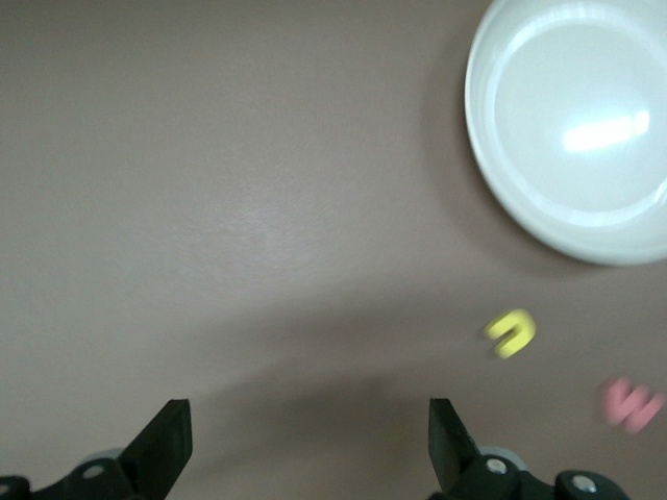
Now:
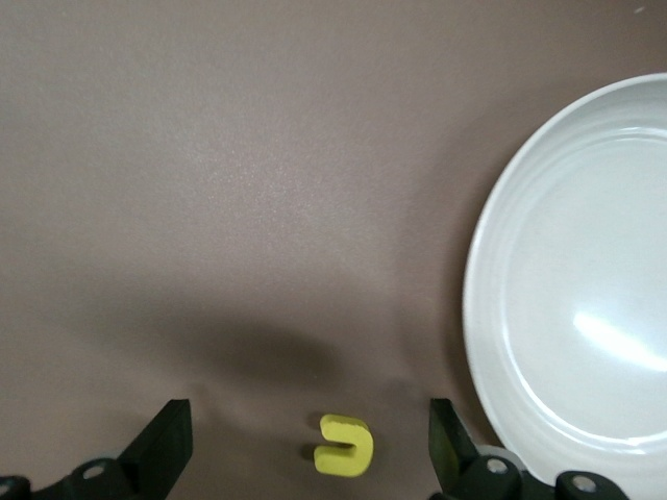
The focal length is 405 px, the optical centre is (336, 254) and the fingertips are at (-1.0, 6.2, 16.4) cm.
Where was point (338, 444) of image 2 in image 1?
[506, 334]
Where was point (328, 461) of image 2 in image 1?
[507, 348]
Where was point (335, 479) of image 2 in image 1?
[516, 355]
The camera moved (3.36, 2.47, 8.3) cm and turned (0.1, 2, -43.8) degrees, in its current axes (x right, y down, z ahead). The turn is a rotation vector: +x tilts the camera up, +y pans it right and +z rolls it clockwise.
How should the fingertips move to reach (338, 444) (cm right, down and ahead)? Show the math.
Same point in image 1: (506, 334)
Lens distortion: small
Without the rotation = (506, 334) rotated by (-0.1, -2, 43.8) degrees = (390, 423)
Parallax in x = 390 − 338 = 52 px
Pixels from centre = 390 − 336 = 54 px
Depth = (focal length × move right − pixels from centre × move ahead) ÷ parallax = (405 × 3.36 − 54 × 8.3) ÷ 52 = (1360.8 − 448.2) ÷ 52 = 912.6 ÷ 52 = 17.6 cm
Right of the camera = (x − centre x) × depth ÷ focal length = (338 − 336) × 17.6 ÷ 405 = 0.1 cm
Down from the camera = (y − centre y) × depth ÷ focal length = (444 − 254) × 17.6 ÷ 405 = 8.3 cm
Offset = (right, down, depth) − fingertips = (0.1, 8.3, 17.6) − (-1.0, 6.2, 16.4) = (1.1, 2.1, 1.2) cm
Between the fingers? no
